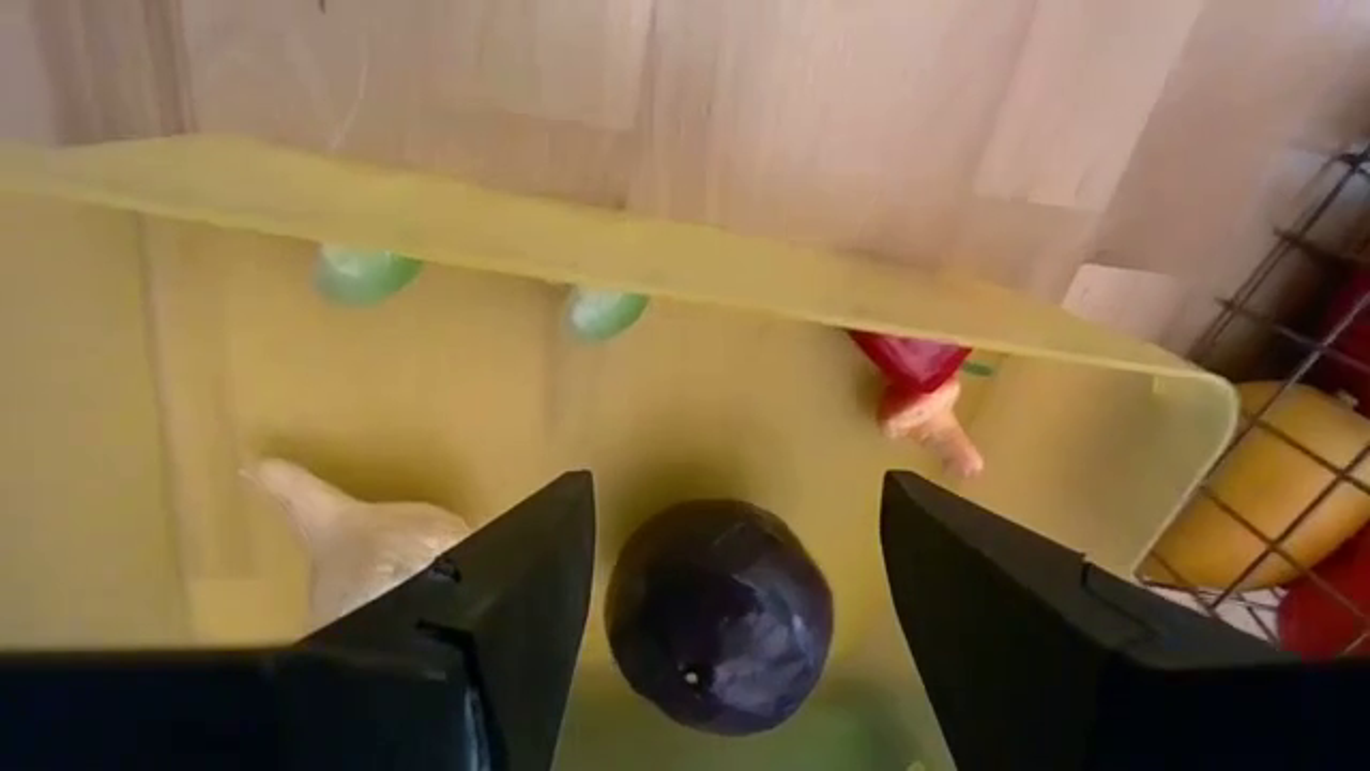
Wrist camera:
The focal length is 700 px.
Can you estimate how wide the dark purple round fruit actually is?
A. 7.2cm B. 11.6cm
A. 7.2cm
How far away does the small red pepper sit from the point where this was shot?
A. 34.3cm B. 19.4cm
B. 19.4cm
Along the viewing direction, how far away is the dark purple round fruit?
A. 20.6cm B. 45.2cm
A. 20.6cm
